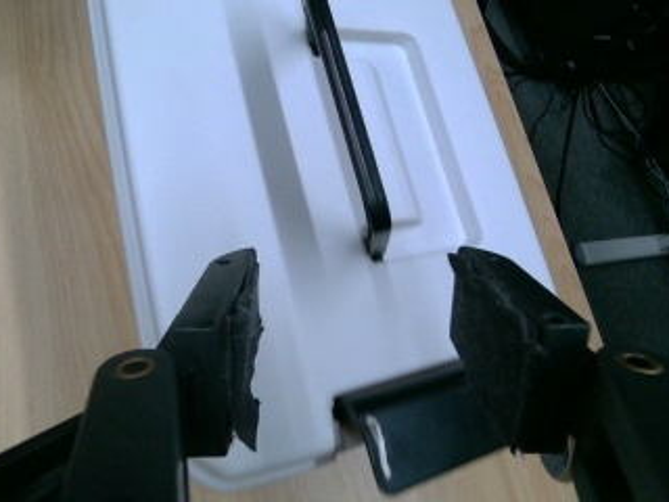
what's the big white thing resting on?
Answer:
a wooden table or desk
the depth at the spot at pixel (657, 452), in cm? Roughly is fine. Number only.
Answer:
5
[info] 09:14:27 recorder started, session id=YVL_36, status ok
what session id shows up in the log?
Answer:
YVL_36
Report the depth value at the lid seen at (220, 157). Measure in cm. Roughly is fine. Number only.
Answer:
19
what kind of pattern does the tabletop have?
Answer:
light wood grain
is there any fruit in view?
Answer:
no, none
